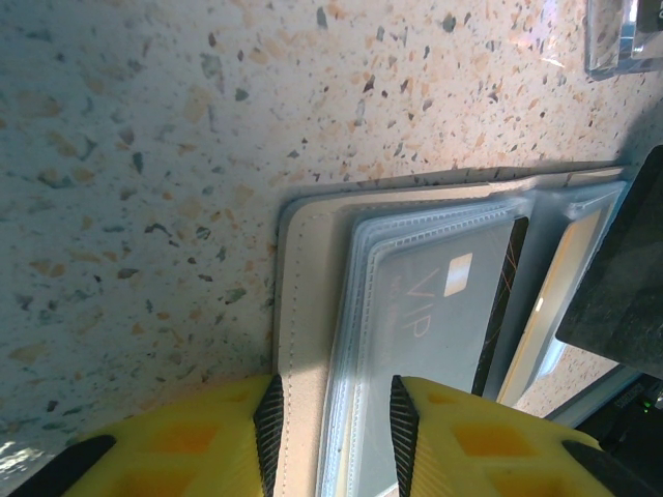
The grey VIP card seen at (435, 311) and pixel (396, 249) are 2.6 centimeters apart.
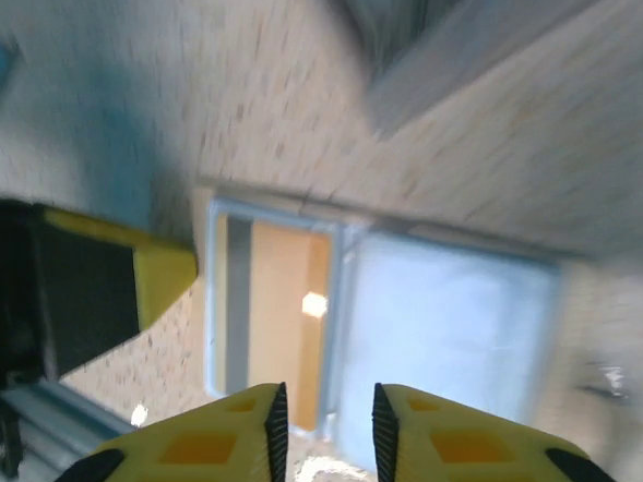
Pixel (90, 86) and the tan card seen at (281, 309) are 14.8 centimeters apart.
